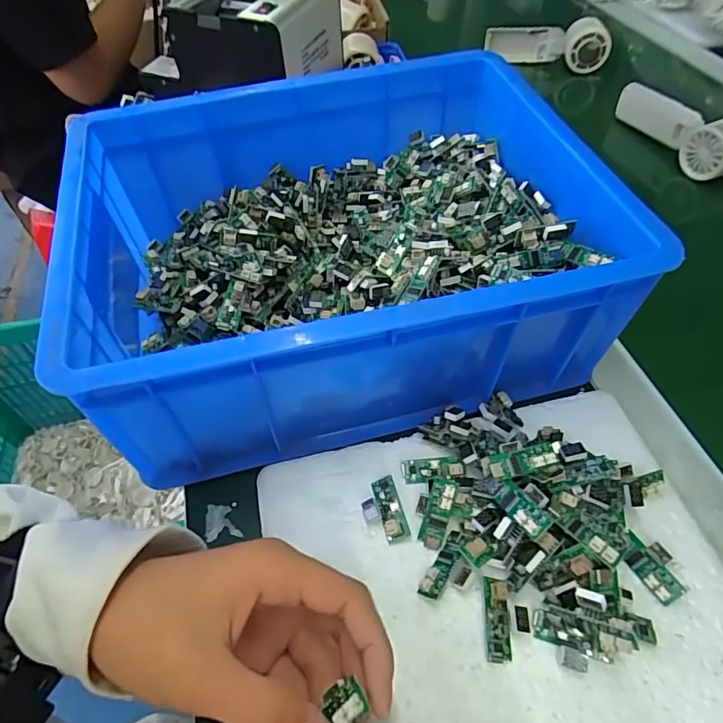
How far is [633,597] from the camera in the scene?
0.26 m

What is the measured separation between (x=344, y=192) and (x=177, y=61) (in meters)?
0.23

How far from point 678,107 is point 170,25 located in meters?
0.53

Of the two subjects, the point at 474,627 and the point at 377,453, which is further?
the point at 377,453

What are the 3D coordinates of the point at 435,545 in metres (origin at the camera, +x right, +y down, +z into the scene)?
(0.043, 0.106, 0.284)

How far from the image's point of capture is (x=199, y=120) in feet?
1.25

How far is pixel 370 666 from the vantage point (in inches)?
8.10

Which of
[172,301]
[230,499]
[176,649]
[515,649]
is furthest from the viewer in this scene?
[172,301]

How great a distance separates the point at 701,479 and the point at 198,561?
0.997 feet

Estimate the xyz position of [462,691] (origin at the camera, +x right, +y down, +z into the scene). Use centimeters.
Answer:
(5.0, 16.2, 24.4)

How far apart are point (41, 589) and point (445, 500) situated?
0.20m

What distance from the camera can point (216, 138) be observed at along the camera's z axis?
0.39 m

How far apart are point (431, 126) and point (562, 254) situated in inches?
7.63

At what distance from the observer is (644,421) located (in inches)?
13.22

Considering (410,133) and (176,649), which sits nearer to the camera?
(176,649)

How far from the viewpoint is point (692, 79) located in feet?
2.52

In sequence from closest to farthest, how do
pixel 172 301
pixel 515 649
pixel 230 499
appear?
pixel 515 649, pixel 230 499, pixel 172 301

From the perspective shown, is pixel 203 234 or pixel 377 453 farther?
pixel 203 234

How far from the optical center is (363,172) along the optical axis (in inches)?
16.93

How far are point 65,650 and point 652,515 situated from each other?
30.7cm

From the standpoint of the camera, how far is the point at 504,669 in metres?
0.25

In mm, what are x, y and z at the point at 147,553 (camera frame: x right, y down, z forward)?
(-100, 89, 230)

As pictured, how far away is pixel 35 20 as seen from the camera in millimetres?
639
